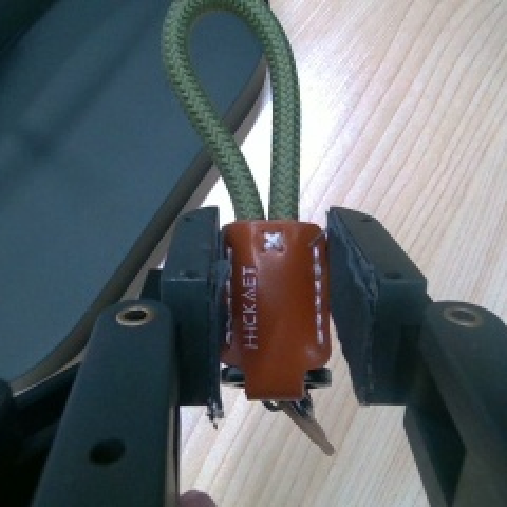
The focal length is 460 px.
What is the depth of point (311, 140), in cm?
26.1
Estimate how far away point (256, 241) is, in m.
0.091
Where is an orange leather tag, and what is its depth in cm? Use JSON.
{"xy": [277, 345], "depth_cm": 9.1}
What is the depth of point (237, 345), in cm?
9.2
